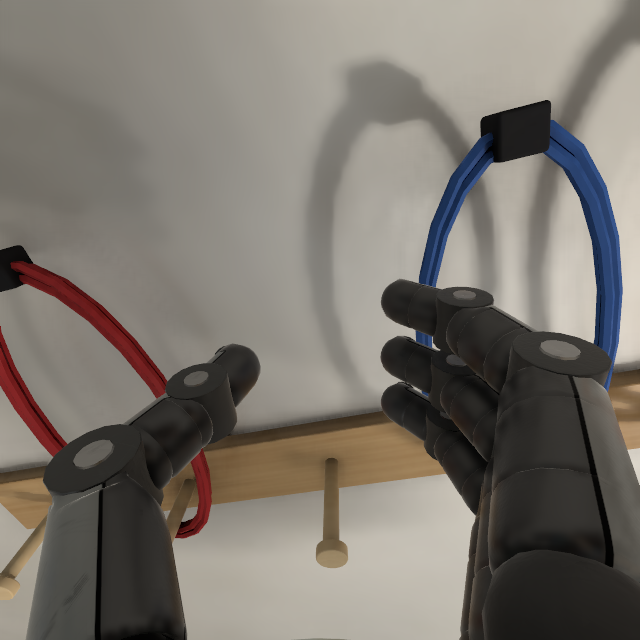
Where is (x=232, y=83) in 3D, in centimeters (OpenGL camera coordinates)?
(-4.8, 13.0, -18.8)

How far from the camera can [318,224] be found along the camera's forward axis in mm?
221

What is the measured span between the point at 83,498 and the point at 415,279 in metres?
0.211

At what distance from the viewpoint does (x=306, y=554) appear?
389 millimetres

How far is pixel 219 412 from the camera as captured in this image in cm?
10.9

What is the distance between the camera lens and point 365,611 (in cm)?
44.2

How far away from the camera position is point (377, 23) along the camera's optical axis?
0.174 meters

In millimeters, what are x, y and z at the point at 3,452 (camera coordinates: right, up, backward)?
(-307, -129, -331)

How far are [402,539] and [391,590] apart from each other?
10.4 centimetres

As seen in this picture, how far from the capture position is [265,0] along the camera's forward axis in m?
0.172

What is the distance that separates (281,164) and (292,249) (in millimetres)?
52

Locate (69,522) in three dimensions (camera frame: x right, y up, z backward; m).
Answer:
(-0.049, -0.040, -0.067)

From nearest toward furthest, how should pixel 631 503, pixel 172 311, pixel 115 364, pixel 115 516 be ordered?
pixel 631 503 < pixel 115 516 < pixel 172 311 < pixel 115 364

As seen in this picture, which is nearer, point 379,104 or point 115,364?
point 379,104

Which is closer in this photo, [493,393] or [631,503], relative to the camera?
[631,503]

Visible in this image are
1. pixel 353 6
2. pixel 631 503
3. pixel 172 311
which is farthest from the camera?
pixel 172 311

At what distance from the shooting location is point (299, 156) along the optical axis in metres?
0.203

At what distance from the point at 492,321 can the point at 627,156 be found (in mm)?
198

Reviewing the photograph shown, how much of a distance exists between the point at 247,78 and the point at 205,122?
34 millimetres

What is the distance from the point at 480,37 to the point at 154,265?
234 mm

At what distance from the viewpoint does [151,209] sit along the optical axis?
0.724 ft

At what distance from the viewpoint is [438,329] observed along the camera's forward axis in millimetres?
104
